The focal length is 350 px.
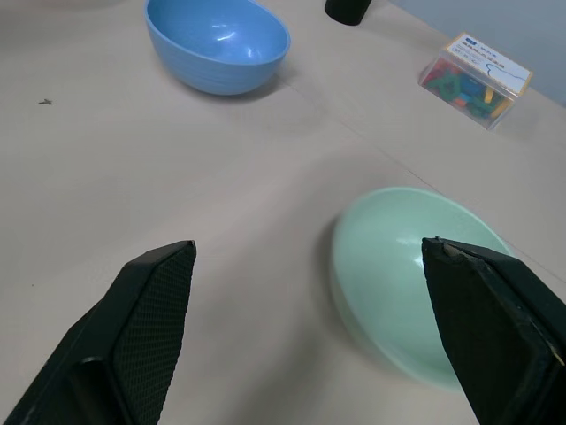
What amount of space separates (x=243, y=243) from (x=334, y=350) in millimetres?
96

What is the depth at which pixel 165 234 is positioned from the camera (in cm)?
24.4

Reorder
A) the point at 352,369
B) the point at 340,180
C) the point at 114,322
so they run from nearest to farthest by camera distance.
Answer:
the point at 114,322 → the point at 352,369 → the point at 340,180

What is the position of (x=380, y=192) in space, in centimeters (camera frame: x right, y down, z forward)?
(7.9, -1.5, 27.0)

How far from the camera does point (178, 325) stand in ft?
0.287

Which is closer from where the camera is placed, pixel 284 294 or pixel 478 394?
pixel 478 394

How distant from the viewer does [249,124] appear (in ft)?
1.102

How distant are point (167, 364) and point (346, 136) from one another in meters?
0.327

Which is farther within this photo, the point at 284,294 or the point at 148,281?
the point at 284,294

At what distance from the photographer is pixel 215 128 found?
31.9 centimetres

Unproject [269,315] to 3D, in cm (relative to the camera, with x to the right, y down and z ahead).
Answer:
(-0.6, 6.7, 22.7)

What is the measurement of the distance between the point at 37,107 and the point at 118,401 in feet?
0.978

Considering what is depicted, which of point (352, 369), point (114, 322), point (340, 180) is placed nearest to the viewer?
point (114, 322)

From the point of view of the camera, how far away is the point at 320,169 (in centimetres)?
32.8

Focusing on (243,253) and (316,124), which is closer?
(243,253)

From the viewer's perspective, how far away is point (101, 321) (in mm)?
62

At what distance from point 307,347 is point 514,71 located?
19.01 inches

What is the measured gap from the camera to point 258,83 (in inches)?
12.66

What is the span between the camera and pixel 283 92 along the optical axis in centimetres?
38.0

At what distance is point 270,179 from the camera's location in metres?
0.302

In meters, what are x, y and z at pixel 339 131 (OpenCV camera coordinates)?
(0.065, -0.086, 0.371)

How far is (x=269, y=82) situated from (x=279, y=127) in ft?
0.233

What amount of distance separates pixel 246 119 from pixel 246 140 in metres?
0.028
